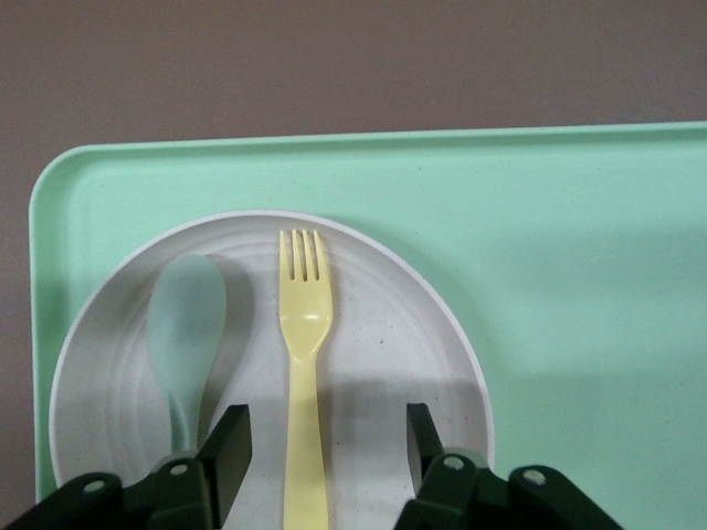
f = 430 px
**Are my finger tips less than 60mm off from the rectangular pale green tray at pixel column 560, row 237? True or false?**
false

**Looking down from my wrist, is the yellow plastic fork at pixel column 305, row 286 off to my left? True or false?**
true

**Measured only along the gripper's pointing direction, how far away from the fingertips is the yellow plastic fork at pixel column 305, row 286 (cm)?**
3.9cm

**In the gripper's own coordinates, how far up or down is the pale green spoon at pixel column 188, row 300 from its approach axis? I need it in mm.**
up: 41mm

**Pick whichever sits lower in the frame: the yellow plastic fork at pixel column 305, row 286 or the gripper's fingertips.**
the gripper's fingertips

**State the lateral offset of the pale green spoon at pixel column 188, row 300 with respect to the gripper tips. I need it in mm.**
left: 63mm

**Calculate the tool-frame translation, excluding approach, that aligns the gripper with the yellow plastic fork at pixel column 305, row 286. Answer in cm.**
left: 1.2cm, then up: 4.7cm

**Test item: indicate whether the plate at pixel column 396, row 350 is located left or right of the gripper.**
right

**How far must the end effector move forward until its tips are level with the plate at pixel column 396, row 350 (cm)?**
4.0cm

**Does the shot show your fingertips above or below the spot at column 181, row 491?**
above

